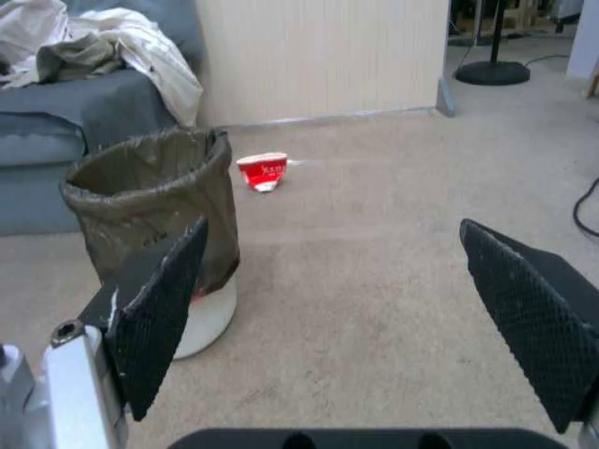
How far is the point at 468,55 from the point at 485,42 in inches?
23.33

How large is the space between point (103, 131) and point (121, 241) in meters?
0.535

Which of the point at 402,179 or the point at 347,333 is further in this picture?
the point at 402,179

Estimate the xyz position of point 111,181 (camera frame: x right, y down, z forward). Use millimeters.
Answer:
(-334, -61, 538)

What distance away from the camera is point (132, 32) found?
109.3 cm

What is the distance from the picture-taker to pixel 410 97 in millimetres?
1438

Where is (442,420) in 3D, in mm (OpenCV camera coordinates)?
(188, 191, 405)

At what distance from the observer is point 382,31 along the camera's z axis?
134.2 cm

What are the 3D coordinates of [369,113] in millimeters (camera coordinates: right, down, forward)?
(328, -409, 1468)

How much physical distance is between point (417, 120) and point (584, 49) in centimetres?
107.5

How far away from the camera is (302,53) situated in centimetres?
138.7

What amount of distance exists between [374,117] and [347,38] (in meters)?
0.286

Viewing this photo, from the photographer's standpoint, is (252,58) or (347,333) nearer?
(347,333)

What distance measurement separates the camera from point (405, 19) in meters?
1.323

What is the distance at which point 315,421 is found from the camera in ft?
1.384

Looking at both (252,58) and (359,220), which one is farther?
(252,58)

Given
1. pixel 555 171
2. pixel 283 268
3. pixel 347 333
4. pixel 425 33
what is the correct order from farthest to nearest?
pixel 425 33
pixel 555 171
pixel 283 268
pixel 347 333

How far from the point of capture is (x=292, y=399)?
1.460 ft

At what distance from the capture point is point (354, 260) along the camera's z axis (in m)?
0.670

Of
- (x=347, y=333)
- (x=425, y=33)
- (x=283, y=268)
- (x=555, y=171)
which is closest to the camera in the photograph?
(x=347, y=333)

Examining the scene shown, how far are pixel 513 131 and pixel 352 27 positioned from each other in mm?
718

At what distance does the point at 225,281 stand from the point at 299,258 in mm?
240

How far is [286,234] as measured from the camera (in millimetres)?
777
